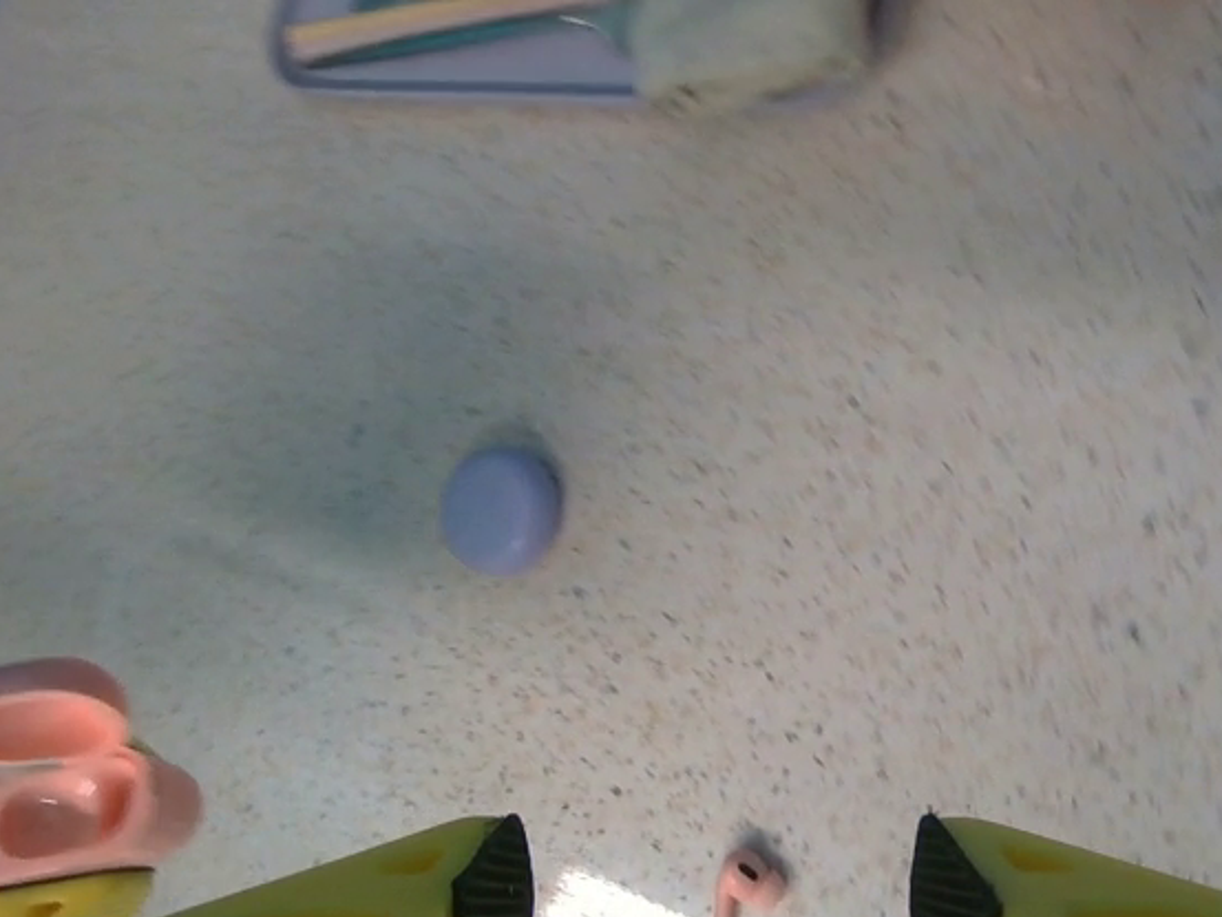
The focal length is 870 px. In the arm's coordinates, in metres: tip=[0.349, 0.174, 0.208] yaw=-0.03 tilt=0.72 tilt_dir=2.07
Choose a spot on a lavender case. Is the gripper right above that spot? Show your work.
Lavender case: pixel (566, 65)
Where the gripper would land: (967, 730)
Gap right in the image ≈ -0.139 m
Gap up in the image ≈ 0.260 m
Image right, in the arm's axes = (cos(yaw), sin(yaw)) = (cos(-0.03), sin(-0.03)) = (1.000, -0.030)
Image up, in the arm's axes = (-sin(yaw), cos(yaw)) = (0.030, 1.000)
Move = gap right · image right + gap up · image up = -0.139 · (1.000, -0.030) + 0.260 · (0.030, 1.000) = (-0.131, 0.264) m
New position = tip + move = (0.349, 0.174) + (-0.131, 0.264) = (0.218, 0.438) m
Length of the move = √((-0.131)² + 0.264²) = 0.295 m
Lined up (within 0.02 m)? 0.295 ≥ 0.02, so no
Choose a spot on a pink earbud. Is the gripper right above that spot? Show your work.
Pink earbud: pixel (750, 882)
Where the gripper would land: (967, 730)
Gap right in the image ≈ -0.069 m
Gap up in the image ≈ -0.049 m
Image right, in the arm's axes = (cos(yaw), sin(yaw)) = (cos(-0.03), sin(-0.03)) = (1.000, -0.030)
Image up, in the arm's axes = (-sin(yaw), cos(yaw)) = (0.030, 1.000)
Move = gap right · image right + gap up · image up = -0.069 · (1.000, -0.030) + (-0.049) · (0.030, 1.000) = (-0.070, -0.047) m
New position = tip + move = (0.349, 0.174) + (-0.070, -0.047) = (0.279, 0.127) m
Length of the move = √((-0.070)² + (-0.047)²) = 0.084 m
Lined up (within 0.02 m)? 0.084 ≥ 0.02, so no
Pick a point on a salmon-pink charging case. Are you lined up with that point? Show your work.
Salmon-pink charging case: pixel (87, 805)
Where the gripper would land: (967, 730)
Gap right in the image ≈ -0.140 m
Gap up in the image ≈ -0.005 m
Image right, in the arm's axes = (cos(yaw), sin(yaw)) = (cos(-0.03), sin(-0.03)) = (1.000, -0.030)
Image up, in the arm's axes = (-sin(yaw), cos(yaw)) = (0.030, 1.000)
Move = gap right · image right + gap up · image up = -0.140 · (1.000, -0.030) + (-0.005) · (0.030, 1.000) = (-0.140, -0.001) m
New position = tip + move = (0.349, 0.174) + (-0.140, -0.001) = (0.209, 0.173) m
Length of the move = √((-0.140)² + (-0.001)²) = 0.140 m
Lined up (within 0.02 m)? 0.140 ≥ 0.02, so no
